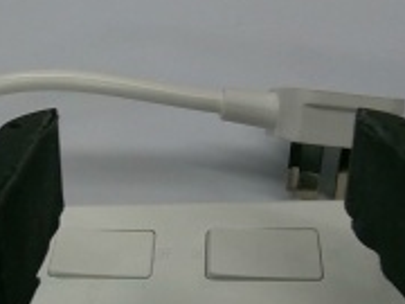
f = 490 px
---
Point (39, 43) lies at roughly 23.2 centimetres from the camera.
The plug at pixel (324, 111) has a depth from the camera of 14.3 centimetres.
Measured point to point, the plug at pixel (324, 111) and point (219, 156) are 5.0 centimetres apart.
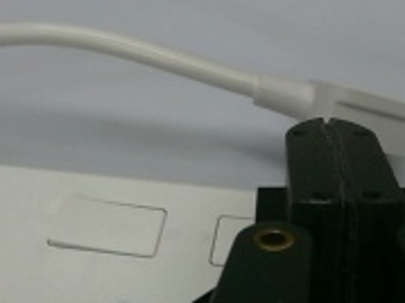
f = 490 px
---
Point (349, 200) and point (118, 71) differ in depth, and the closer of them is point (349, 200).
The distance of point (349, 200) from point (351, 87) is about 12.0 centimetres.
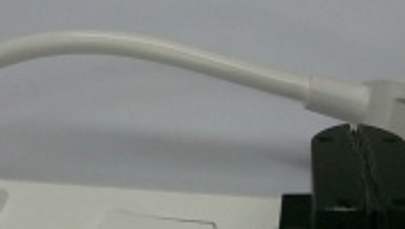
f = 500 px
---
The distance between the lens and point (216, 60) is 14.1 centimetres.
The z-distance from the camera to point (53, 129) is 19.5 centimetres.
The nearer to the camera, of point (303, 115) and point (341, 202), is point (341, 202).
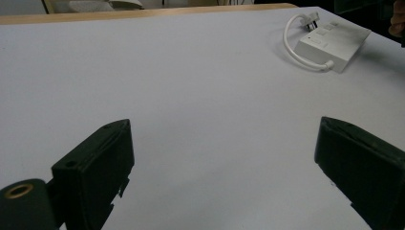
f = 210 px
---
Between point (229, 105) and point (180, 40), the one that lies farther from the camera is point (180, 40).
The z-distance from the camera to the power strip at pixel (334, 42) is 37.6 centimetres.
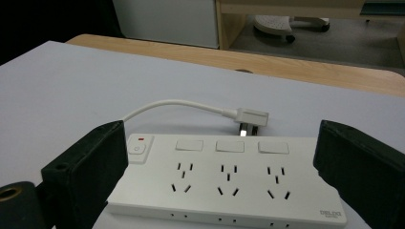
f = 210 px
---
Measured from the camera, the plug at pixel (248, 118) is 23.7 centimetres away.
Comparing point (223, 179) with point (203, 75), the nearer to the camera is point (223, 179).
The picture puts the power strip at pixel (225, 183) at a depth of 19.3 centimetres.
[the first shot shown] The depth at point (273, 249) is 13.3 centimetres.
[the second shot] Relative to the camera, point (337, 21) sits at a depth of 20.2 centimetres.
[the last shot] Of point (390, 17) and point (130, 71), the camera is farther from point (390, 17).
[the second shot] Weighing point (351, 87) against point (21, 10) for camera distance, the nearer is point (351, 87).
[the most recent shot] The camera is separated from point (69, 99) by 36.4 centimetres.
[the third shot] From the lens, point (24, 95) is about 21.0 centimetres away.
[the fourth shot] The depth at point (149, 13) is 46.7 centimetres.
